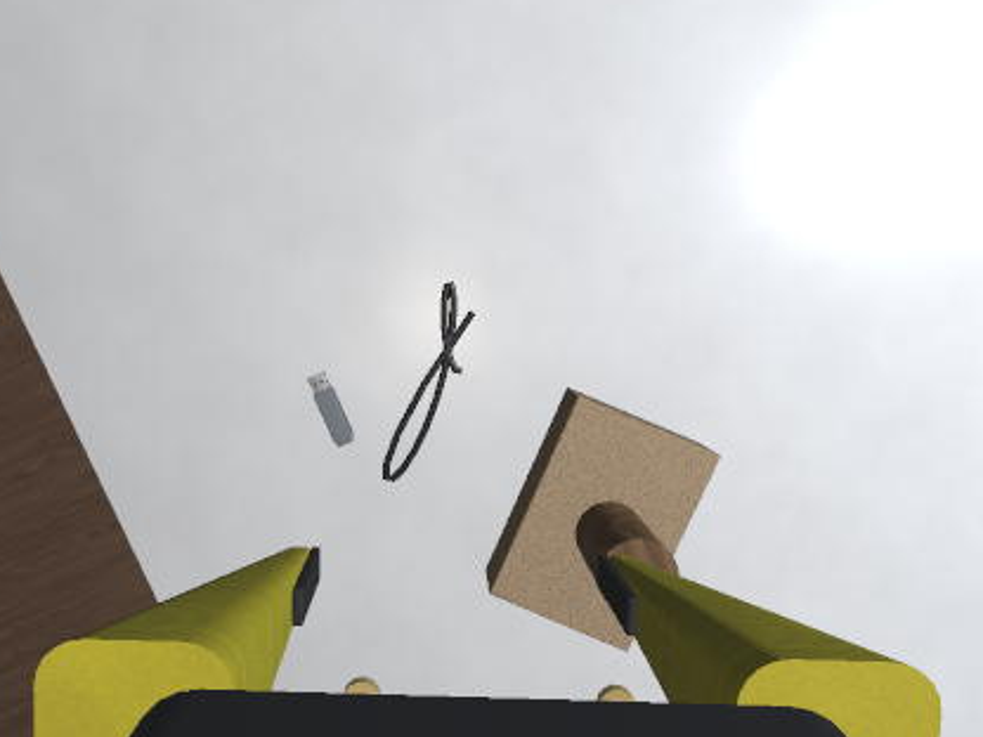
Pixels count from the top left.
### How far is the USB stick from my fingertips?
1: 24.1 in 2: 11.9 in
2

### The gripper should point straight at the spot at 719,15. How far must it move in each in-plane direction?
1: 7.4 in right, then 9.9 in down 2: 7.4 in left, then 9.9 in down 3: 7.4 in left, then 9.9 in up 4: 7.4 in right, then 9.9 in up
4

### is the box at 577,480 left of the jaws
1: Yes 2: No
2

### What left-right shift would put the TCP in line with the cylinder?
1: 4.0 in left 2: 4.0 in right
2

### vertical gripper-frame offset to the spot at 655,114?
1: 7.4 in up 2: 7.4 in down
1

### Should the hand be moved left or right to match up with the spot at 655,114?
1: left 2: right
2

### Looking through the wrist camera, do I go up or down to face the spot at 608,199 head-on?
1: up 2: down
1

